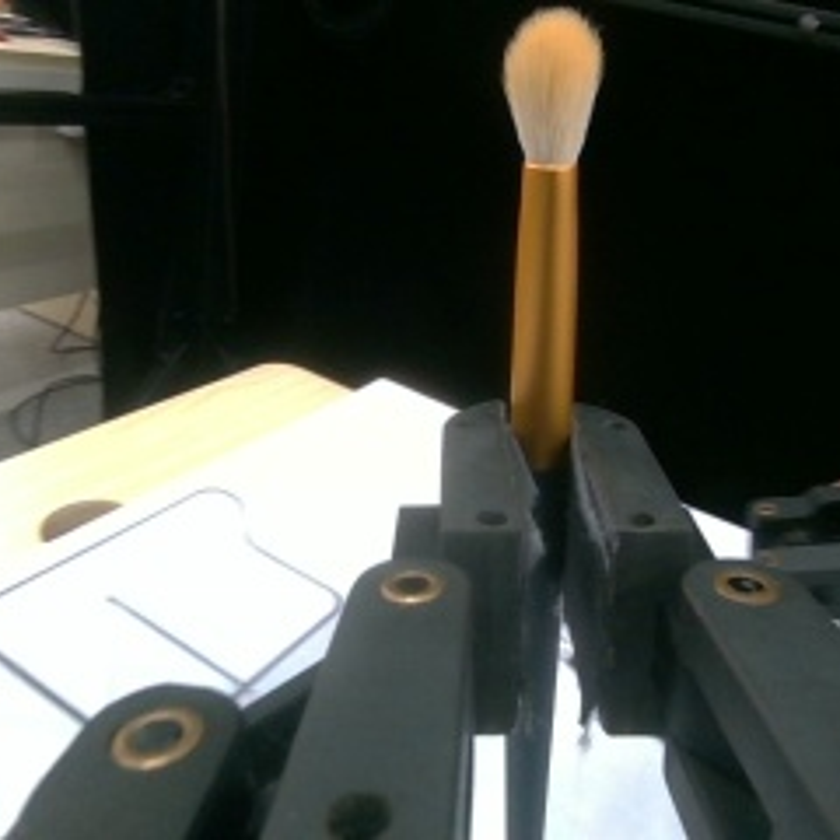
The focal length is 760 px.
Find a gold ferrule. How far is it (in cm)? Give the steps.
Pixel: (540, 383)
Endpoints: (544, 166), (544, 467)
Size in pixels = 467 - 166 = 301 px
True size ≈ 3.7 cm
Depth = focal length * true size / size in pixels = 760 * 3.7 / 301 = 9.3 cm
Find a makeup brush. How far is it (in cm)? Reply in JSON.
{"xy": [547, 131], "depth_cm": 8.9}
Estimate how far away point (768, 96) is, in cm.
97.0
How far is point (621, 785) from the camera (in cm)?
30.4
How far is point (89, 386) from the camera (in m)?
1.890
